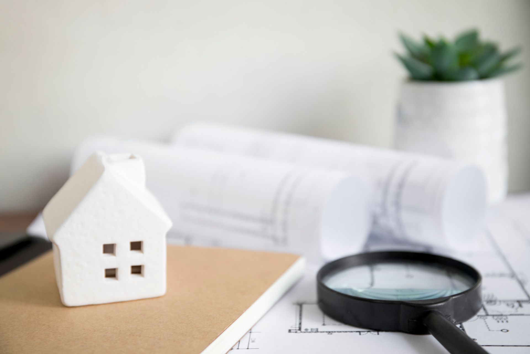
1. how long is the magnifying glass black rim at [396, 308] actually, not in the image
[millimetres] Digits only.
87
2. how wide the house model roof at [90, 177] is? [millimetres] Digits only.
58
3. For this image, determine the depth of the magnifying glass black rim at [396, 308]. [millimetres] Digits only.
422
4. The magnifying glass lens at [399, 281], length end to end? [millimetres] Digits only.
87
